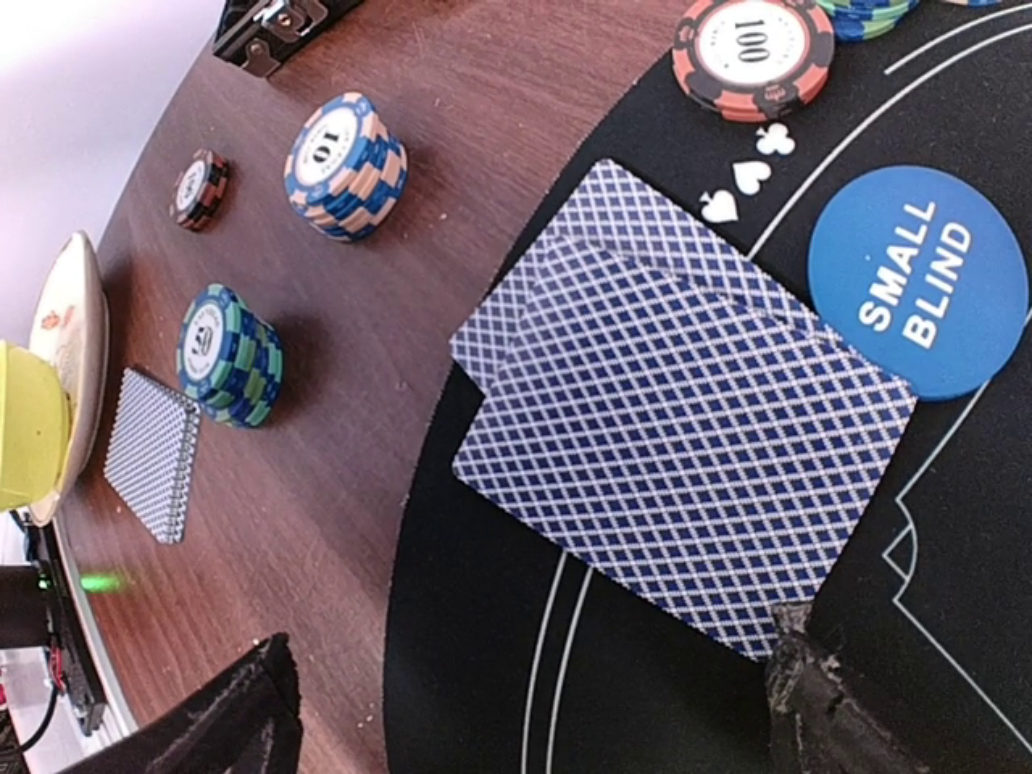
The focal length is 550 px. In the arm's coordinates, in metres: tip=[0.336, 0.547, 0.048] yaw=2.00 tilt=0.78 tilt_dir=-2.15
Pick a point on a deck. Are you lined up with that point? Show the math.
Deck: at (153, 452)
Going straight down, the gripper lands at: (581, 647)
Offset right in the image ≈ -0.202 m
Offset up in the image ≈ 0.051 m
Image right, in the arm's axes = (cos(yaw), sin(yaw)) = (cos(2.00), sin(2.00)) = (-0.416, 0.909)
Image up, in the arm's axes = (-sin(yaw), cos(yaw)) = (-0.909, -0.416)
Move = offset right · image right + offset up · image up = -0.202 · (-0.416, 0.909) + 0.051 · (-0.909, -0.416) = (0.038, -0.205) m
Target = tip + move = (0.336, 0.547) + (0.038, -0.205) = (0.374, 0.342) m
Distance to move = √(0.038² + (-0.205)²) = 0.208 m
Lined up (within 0.02 m)? 0.208 ≥ 0.02, so no
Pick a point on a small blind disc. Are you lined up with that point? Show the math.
Small blind disc: at (916, 281)
Going straight down, the gripper lands at: (581, 647)
Offset right in the image ≈ 0.077 m
Offset up in the image ≈ 0.070 m
Image right, in the arm's axes = (cos(yaw), sin(yaw)) = (cos(2.00), sin(2.00)) = (-0.416, 0.909)
Image up, in the arm's axes = (-sin(yaw), cos(yaw)) = (-0.909, -0.416)
Move = offset right · image right + offset up · image up = 0.077 · (-0.416, 0.909) + 0.070 · (-0.909, -0.416) = (-0.096, 0.041) m
Target = tip + move = (0.336, 0.547) + (-0.096, 0.041) = (0.240, 0.588) m
Distance to move = √((-0.096)² + 0.041²) = 0.104 m
Lined up (within 0.02 m)? 0.104 ≥ 0.02, so no
